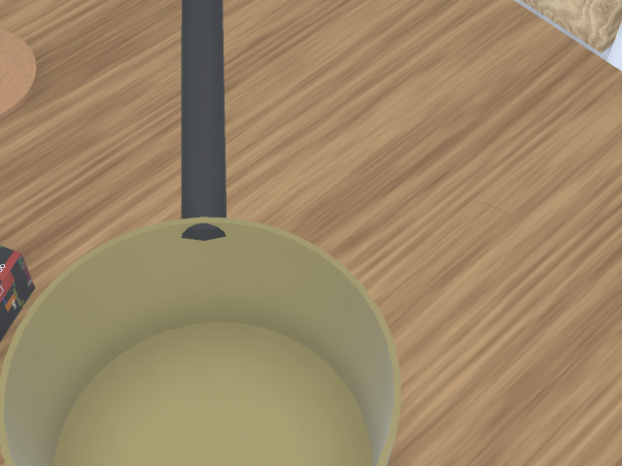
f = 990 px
I need to know which of the point at (203, 22) and the point at (562, 47) is farther from the camera. The point at (562, 47)
Find the real distance, not the image one, between the point at (209, 316) and the point at (573, 239). 21.8 cm
what is distance of the point at (181, 418) to the camera 50.8 cm
In this picture, how far from the camera is the point at (209, 316)? 53.5 cm
In this picture, how far from the camera is the point at (197, 41)? 50.9 cm
Is distance camera to the point at (274, 351) smaller than 80 cm? Write 1 for yes and 0 for no. 1
Depth estimate for the point at (573, 239), please. 58.2 cm
